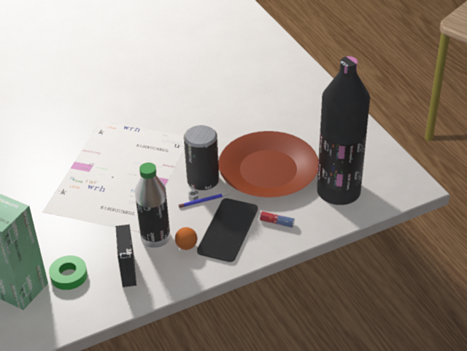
distance between the battery located at (276,219) and the box located at (125,255) - 1.0 feet
the battery located at (276,219) vs the spot at pixel (392,259) farther - the spot at pixel (392,259)
the spot at pixel (54,142)–the pen located at (202,199) distance - 1.2 feet
more distant: the spot at pixel (389,96) or the pen located at (202,199) - the spot at pixel (389,96)
distance between the spot at pixel (114,153) and the spot at pixel (378,183) - 1.8 feet
measured depth of the spot at pixel (33,227) - 5.0 feet
the box located at (125,255) camera range - 5.1 feet
